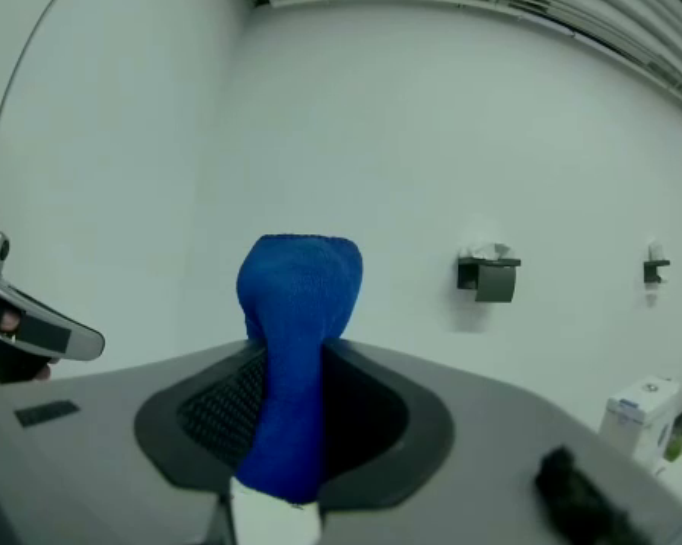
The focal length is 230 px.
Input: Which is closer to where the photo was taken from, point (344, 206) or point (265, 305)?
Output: point (265, 305)
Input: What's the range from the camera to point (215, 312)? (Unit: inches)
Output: 31.3
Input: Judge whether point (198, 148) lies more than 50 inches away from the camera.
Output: No.
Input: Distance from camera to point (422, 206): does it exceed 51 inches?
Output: No.
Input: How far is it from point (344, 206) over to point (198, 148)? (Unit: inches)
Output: 27.6
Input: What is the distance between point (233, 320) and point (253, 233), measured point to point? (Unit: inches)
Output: 13.1
